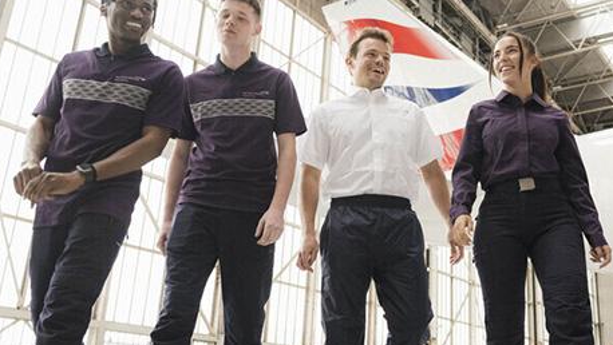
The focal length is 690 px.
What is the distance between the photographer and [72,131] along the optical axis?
3036 mm

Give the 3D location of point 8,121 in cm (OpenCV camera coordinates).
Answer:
(-548, -98, 1355)

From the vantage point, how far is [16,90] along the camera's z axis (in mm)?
13644

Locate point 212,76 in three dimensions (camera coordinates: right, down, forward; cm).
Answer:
(-46, -48, 351)

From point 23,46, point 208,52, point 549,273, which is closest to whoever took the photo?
point 549,273

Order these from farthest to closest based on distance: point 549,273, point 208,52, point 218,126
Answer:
point 208,52
point 218,126
point 549,273

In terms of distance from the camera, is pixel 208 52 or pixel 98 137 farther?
pixel 208 52

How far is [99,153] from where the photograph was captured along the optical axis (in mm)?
2984

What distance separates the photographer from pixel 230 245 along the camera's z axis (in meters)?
3.15

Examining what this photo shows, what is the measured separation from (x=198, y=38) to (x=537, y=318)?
17680 mm

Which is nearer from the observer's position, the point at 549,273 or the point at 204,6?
the point at 549,273

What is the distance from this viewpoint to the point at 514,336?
2911 mm

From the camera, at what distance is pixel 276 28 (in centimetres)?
1855

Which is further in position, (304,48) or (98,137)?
(304,48)

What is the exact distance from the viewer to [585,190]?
9.96 feet

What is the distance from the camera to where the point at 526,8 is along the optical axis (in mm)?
21132

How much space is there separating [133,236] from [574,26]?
49.7 ft

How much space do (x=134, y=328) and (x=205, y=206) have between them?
1246cm

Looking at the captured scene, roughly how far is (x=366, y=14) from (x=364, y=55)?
187 inches

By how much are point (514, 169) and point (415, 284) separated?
0.74 m

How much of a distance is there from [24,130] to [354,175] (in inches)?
474

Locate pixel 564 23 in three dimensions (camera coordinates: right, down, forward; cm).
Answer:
(852, -493, 2165)

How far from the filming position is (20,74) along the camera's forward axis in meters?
13.7
